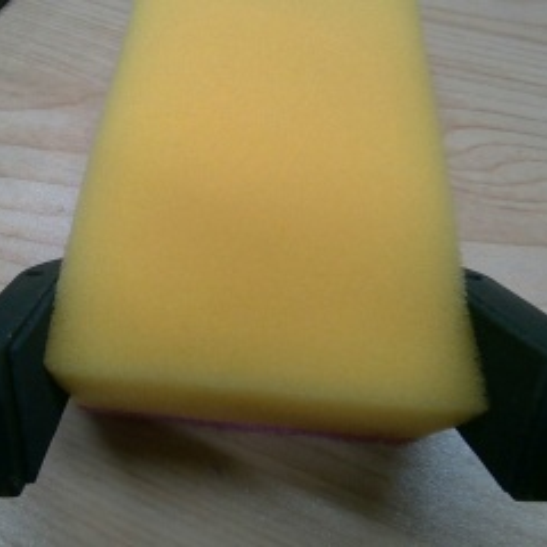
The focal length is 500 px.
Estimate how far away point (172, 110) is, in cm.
9.1
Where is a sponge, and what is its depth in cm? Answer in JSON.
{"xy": [260, 308], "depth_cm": 7.5}
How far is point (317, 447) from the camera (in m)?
0.100
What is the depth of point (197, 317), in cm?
7.5
